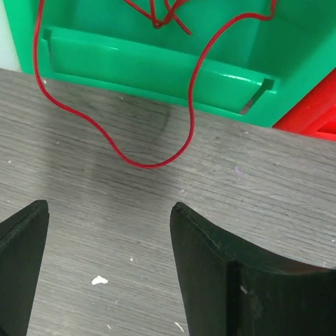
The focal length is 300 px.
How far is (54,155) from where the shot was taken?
0.571 feet

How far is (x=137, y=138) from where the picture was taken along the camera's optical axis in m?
0.18

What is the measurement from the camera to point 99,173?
180 millimetres

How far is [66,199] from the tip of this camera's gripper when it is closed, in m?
0.05

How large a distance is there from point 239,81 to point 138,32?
0.215 ft

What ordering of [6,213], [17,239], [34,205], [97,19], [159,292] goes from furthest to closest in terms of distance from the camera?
1. [159,292]
2. [6,213]
3. [97,19]
4. [34,205]
5. [17,239]

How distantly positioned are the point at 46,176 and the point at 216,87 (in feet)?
0.36

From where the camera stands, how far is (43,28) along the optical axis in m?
0.12

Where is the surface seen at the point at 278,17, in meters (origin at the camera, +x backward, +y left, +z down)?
(-0.146, -0.048, -0.067)

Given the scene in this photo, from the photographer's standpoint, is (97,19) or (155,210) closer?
(97,19)

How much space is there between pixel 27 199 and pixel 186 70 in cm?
12.3

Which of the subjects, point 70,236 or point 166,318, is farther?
point 166,318

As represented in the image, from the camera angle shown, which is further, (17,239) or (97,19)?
(97,19)

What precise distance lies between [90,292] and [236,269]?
6.11 inches

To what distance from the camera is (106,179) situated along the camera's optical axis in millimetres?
182

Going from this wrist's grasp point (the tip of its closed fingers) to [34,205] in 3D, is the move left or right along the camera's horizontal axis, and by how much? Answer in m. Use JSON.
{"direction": "left", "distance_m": 0.029}

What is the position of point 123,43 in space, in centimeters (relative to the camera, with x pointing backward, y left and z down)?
(-12.3, 1.8, -5.1)

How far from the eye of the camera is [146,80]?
0.13 metres

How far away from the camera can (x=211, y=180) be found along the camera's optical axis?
0.19 meters

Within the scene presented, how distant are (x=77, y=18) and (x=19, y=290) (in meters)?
0.14

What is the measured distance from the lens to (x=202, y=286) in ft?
0.33

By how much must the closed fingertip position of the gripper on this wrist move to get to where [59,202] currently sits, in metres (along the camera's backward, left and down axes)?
(-0.035, 0.038, 0.001)

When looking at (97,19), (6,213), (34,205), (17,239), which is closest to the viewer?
(17,239)

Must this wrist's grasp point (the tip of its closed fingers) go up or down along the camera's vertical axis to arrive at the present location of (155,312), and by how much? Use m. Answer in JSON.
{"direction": "down", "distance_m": 0.079}

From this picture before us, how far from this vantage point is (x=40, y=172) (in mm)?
176

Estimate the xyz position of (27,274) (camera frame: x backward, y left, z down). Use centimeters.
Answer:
(-10.6, 5.2, 4.0)

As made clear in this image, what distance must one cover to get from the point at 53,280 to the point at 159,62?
0.513 ft
